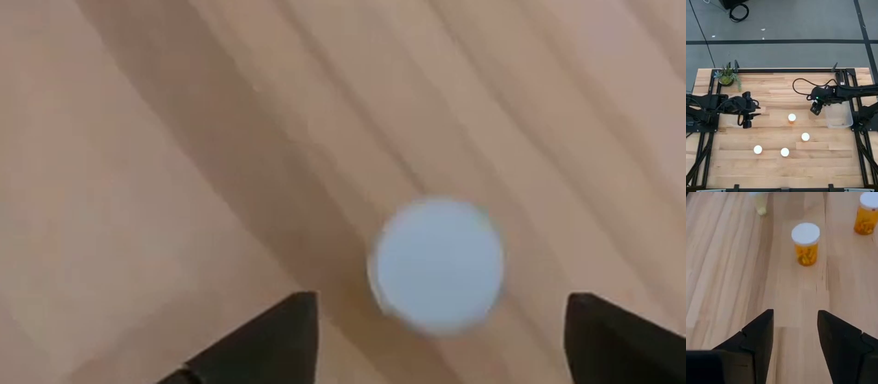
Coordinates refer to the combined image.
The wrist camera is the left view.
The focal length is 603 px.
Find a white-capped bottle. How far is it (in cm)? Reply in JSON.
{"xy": [434, 267], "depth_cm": 11.7}
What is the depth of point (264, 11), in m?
0.181
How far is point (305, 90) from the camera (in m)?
0.180
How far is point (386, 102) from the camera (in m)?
0.182
